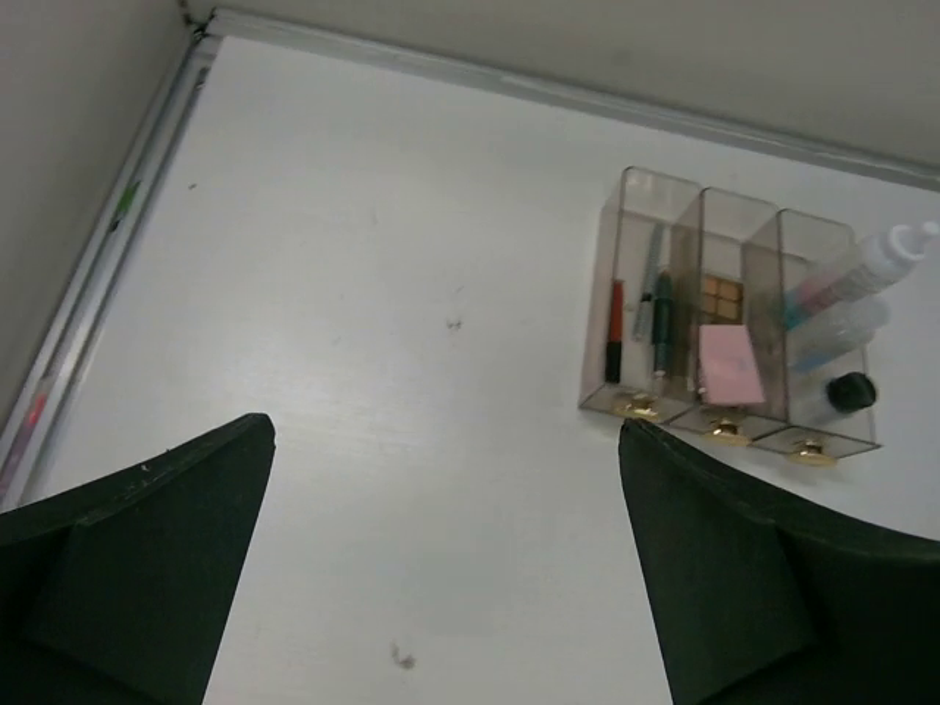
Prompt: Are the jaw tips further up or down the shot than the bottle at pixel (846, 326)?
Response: Down

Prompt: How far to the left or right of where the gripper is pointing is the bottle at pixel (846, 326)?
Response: 12.2 inches right

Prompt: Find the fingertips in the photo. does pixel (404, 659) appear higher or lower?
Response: Lower

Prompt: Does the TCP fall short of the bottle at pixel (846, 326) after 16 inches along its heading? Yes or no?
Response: No

